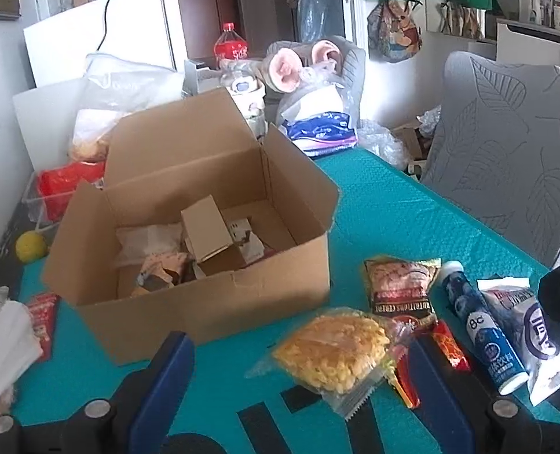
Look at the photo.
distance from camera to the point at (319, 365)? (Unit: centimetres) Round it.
The camera is 24 centimetres from the point at (319, 365).
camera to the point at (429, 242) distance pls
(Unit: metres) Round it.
I'd say 0.41 metres.
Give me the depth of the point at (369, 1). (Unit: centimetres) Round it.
That's 175 centimetres.
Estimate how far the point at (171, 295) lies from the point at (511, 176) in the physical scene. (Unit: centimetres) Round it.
Roughly 58 centimetres.
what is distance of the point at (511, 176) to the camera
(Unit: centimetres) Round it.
About 53 centimetres from the camera.
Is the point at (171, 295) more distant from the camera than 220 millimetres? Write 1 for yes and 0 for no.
1
